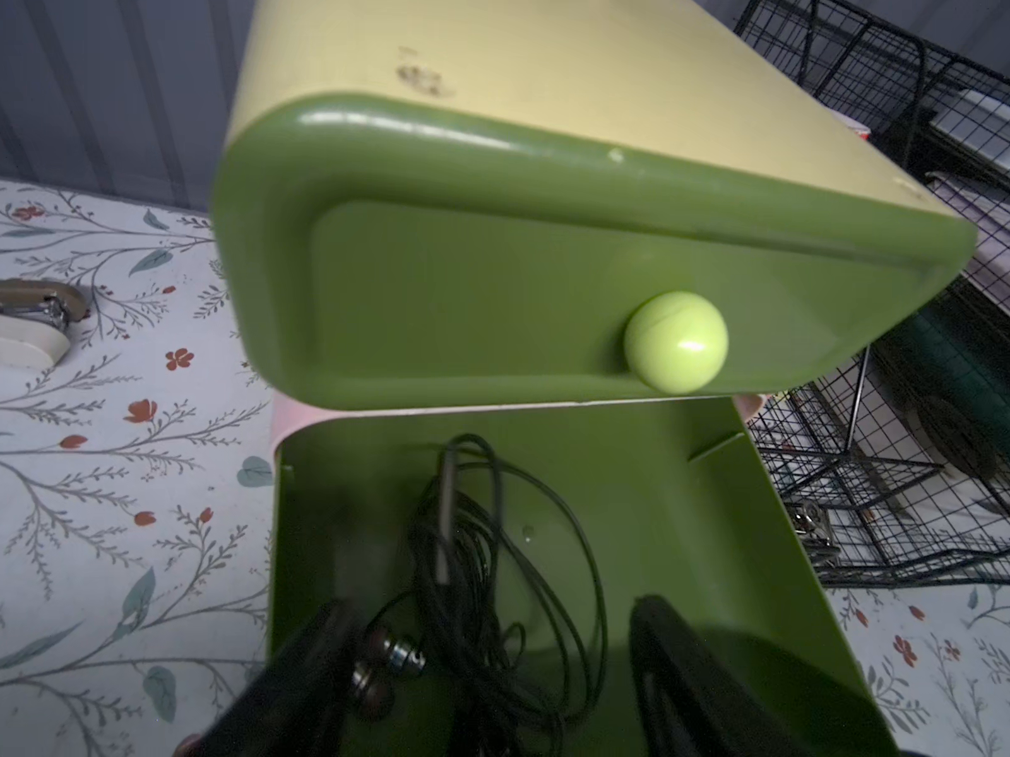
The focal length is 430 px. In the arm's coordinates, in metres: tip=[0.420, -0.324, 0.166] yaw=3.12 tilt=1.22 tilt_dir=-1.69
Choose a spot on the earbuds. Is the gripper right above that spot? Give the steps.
Earbuds: pixel (386, 662)
Where the gripper would land: (433, 675)
Gap right in the image ≈ -0.017 m
Gap up in the image ≈ 0.002 m
Image right, in the arm's axes = (cos(yaw), sin(yaw)) = (cos(3.12), sin(3.12)) = (-1.000, 0.022)
Image up, in the arm's axes = (-sin(yaw), cos(yaw)) = (-0.022, -1.000)
Move = gap right × image right + gap up × image up = -0.017 × (-1.000, 0.022) + 0.002 × (-0.022, -1.000) = (0.017, -0.002) m
Goal = tip + move = (0.420, -0.324) + (0.017, -0.002) = (0.437, -0.326) m
Length of the move = √(0.017² + (-0.002)²) = 0.017 m
Lined up (within 0.02 m)? 0.017 < 0.02, so yes
